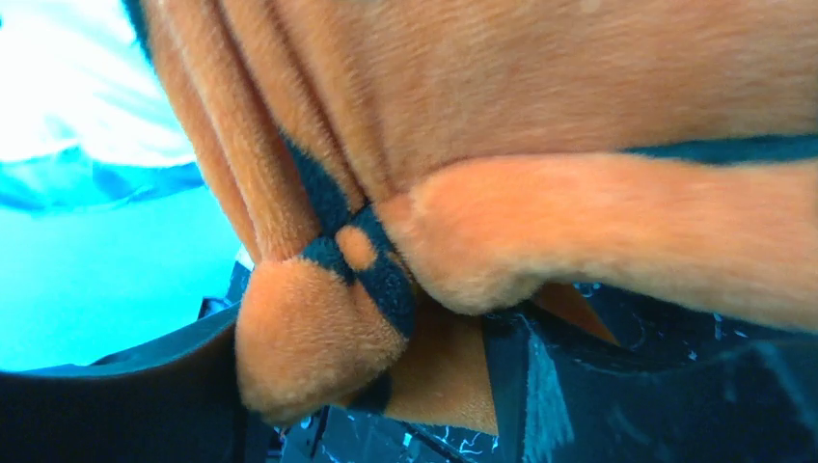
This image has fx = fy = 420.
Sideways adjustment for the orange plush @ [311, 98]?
11 millimetres to the left, approximately.
